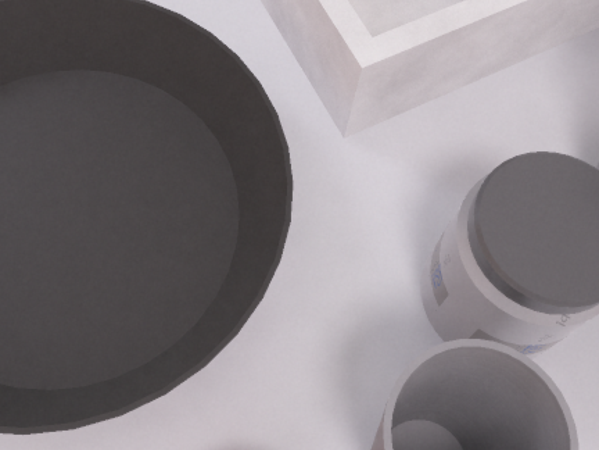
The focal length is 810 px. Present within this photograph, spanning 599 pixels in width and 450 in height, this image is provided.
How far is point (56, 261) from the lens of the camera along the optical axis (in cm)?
42.9

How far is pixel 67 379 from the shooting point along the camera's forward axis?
40.7cm

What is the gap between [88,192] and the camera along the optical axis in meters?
0.45

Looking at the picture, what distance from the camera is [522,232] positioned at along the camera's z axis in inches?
13.62

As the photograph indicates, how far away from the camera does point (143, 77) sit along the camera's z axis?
47.3 centimetres

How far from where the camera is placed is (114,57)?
46.9cm

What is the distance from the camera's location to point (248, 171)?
0.44 m

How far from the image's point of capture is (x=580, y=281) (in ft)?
1.11

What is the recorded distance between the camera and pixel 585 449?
0.42 meters
